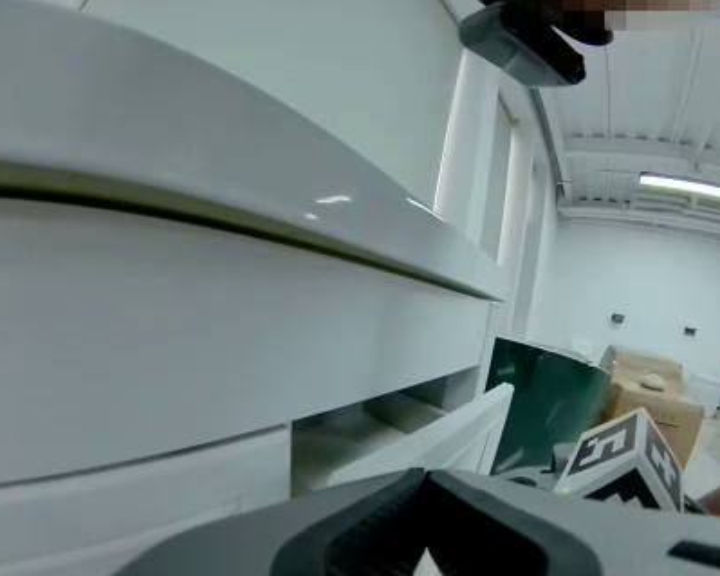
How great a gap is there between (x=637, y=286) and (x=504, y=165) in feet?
9.509

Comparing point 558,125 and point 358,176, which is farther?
point 558,125

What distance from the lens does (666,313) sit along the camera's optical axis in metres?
2.292

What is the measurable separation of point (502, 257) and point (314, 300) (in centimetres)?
244.6

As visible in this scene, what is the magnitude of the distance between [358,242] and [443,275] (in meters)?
0.102

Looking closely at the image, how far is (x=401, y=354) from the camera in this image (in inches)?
8.31

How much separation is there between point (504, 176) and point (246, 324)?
2653mm

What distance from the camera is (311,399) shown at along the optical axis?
0.149m

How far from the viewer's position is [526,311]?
2707mm

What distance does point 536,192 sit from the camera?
276.8 cm

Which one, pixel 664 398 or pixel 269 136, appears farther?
pixel 664 398

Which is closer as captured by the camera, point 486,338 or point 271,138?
point 271,138

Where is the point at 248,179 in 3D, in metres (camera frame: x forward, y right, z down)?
(0.107, -0.045, -0.043)

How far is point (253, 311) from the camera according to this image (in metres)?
0.123

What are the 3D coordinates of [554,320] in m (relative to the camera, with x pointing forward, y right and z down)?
(3.433, 2.961, 0.409)

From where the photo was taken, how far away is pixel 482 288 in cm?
29.8

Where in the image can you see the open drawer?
[446,439]

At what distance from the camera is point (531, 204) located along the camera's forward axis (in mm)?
2801
